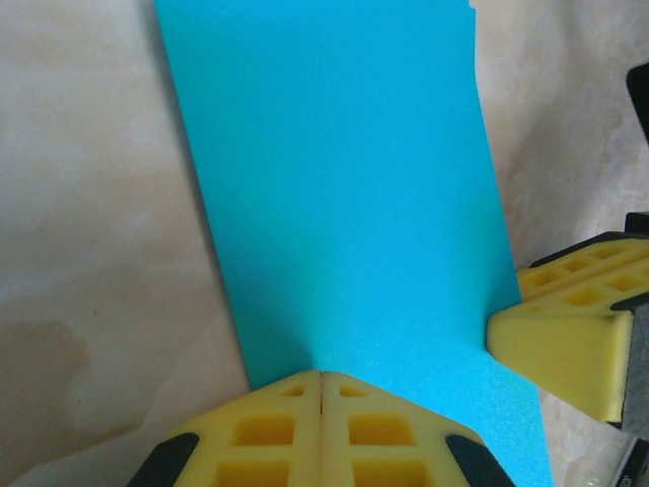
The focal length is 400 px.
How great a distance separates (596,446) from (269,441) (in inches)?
12.43

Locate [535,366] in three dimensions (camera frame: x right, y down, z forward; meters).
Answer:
(0.068, 0.037, 0.123)

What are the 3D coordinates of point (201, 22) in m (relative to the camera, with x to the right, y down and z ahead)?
(-0.020, -0.038, 0.068)

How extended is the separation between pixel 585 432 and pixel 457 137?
0.810ft

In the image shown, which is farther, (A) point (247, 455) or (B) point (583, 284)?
(B) point (583, 284)

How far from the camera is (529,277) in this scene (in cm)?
15.1

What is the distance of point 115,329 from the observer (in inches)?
2.57

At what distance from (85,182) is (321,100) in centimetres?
5.0

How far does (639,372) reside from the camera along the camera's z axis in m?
0.108

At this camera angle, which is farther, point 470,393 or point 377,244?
point 470,393

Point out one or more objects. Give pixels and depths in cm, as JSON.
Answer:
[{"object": "sheet", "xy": [345, 203], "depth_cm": 9.5}]

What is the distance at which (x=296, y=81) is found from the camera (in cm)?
8.2

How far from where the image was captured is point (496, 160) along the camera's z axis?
0.140 m

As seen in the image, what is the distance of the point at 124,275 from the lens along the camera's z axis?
0.214ft

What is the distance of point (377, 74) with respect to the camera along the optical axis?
0.318 feet

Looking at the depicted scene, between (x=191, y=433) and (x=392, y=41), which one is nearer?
(x=191, y=433)

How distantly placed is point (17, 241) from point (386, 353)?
0.087m

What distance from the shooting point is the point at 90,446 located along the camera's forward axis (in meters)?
0.065
